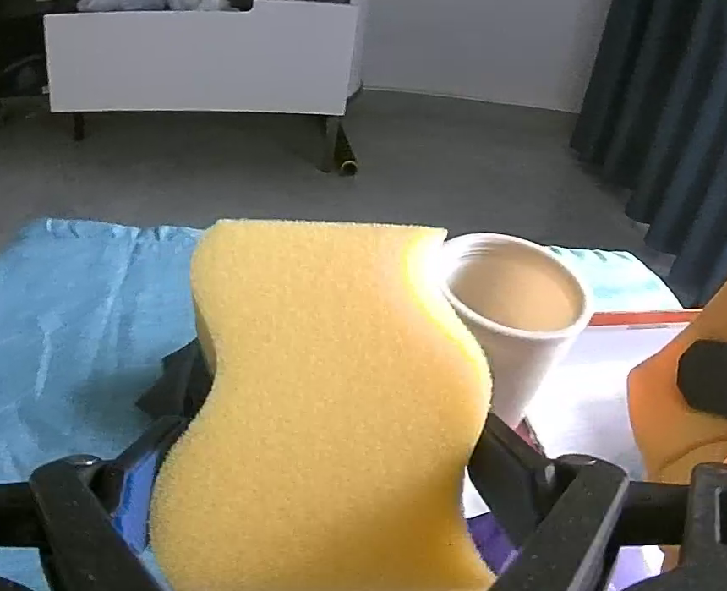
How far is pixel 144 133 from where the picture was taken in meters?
1.27

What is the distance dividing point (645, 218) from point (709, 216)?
21.9 centimetres

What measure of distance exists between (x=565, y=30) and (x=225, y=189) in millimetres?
932

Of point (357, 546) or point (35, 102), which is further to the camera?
point (35, 102)

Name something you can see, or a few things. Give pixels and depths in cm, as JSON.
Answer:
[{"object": "sponge", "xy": [325, 410], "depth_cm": 11.5}, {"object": "cup", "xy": [519, 334], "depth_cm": 25.6}, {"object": "towel", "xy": [716, 391], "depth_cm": 12.4}]

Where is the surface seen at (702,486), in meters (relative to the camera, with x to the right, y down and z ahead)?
(0.052, 0.029, 0.083)

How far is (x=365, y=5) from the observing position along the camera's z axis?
1.09m

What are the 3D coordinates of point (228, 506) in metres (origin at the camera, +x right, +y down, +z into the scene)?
(-0.023, 0.037, 0.103)

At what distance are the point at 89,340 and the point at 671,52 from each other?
123.7 cm

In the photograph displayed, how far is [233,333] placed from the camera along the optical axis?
12.4 cm

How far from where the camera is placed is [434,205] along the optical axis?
47.26 inches

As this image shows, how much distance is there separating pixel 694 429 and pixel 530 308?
179 millimetres

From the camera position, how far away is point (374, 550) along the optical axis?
105mm

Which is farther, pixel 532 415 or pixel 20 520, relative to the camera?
pixel 532 415

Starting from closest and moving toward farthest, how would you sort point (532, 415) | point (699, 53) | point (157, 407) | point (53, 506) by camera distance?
point (53, 506) < point (157, 407) < point (532, 415) < point (699, 53)

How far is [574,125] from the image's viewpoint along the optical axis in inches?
61.13

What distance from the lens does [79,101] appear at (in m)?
0.97

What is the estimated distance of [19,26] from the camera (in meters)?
0.97
